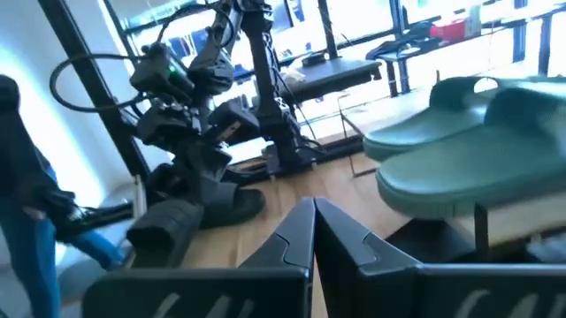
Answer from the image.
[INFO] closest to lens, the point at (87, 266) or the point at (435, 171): The point at (435, 171).
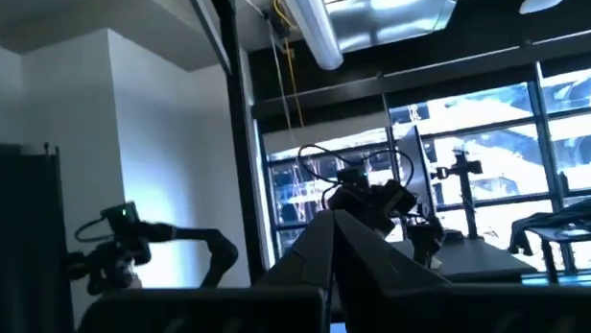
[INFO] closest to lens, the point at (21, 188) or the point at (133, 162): The point at (21, 188).
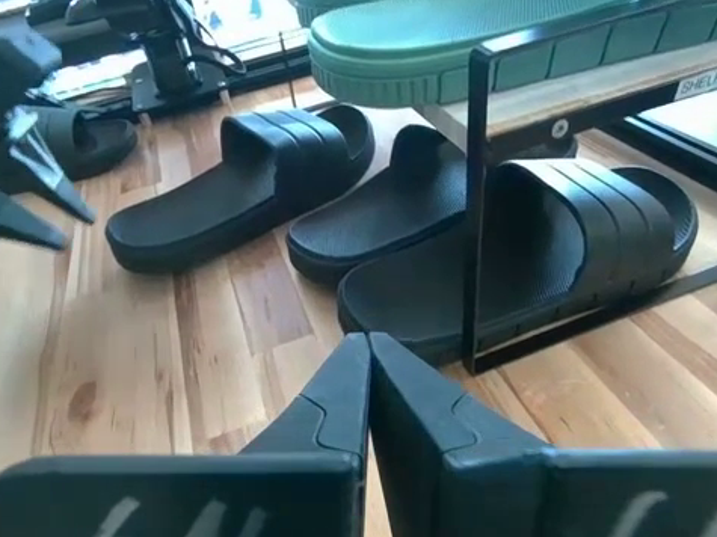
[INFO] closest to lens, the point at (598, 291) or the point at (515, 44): The point at (515, 44).
